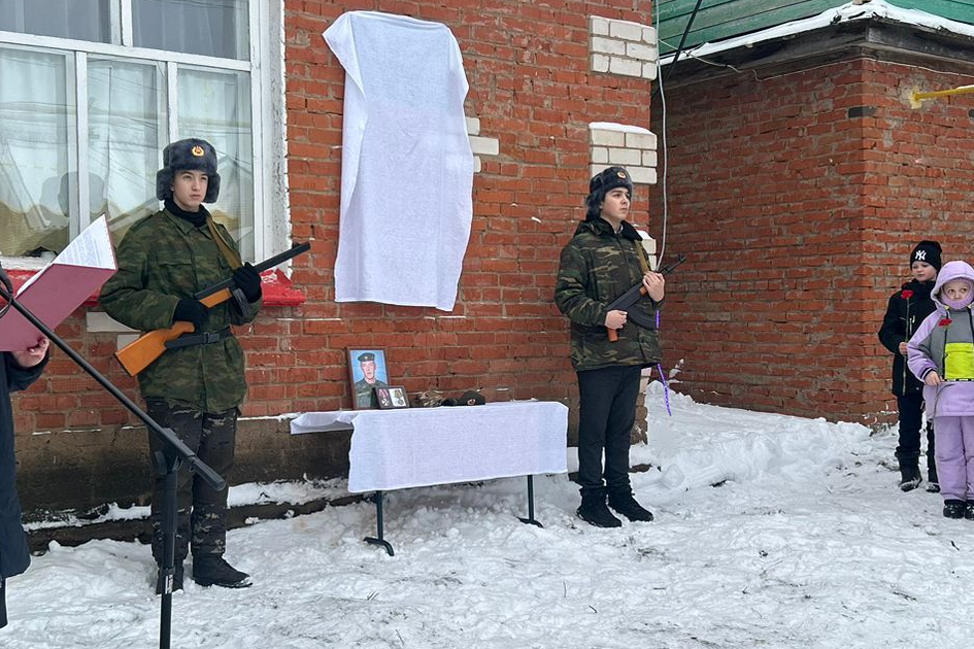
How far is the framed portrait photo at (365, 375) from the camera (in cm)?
591.8
